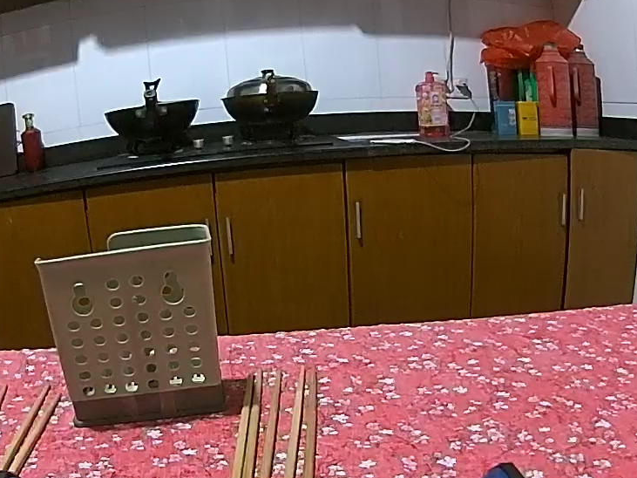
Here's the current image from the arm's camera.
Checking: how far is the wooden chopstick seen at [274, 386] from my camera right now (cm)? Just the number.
47.0
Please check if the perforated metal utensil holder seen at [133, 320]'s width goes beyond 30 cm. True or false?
false
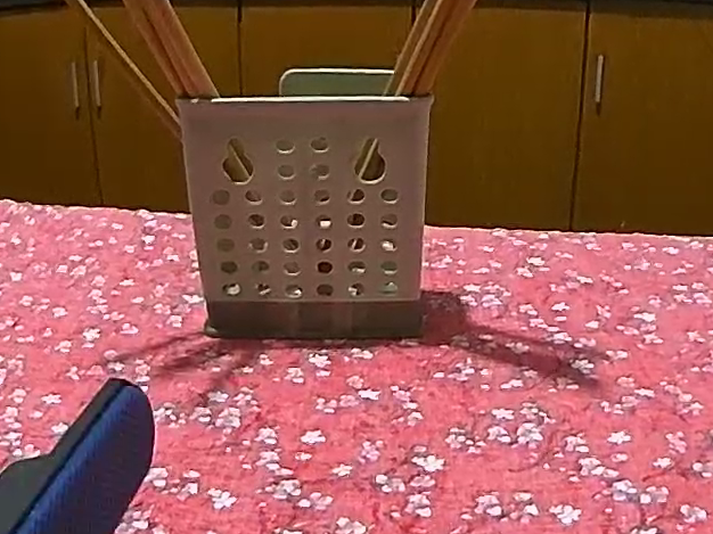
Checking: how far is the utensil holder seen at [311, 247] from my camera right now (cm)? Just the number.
37.9
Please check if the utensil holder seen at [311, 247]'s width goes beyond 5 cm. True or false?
true
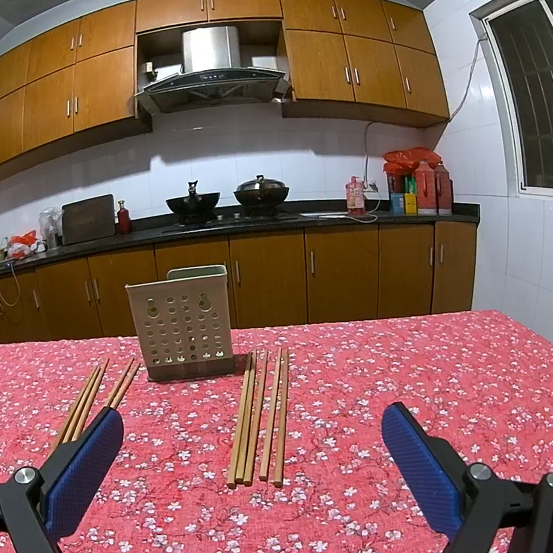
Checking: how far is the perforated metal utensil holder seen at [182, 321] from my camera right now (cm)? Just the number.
40.3
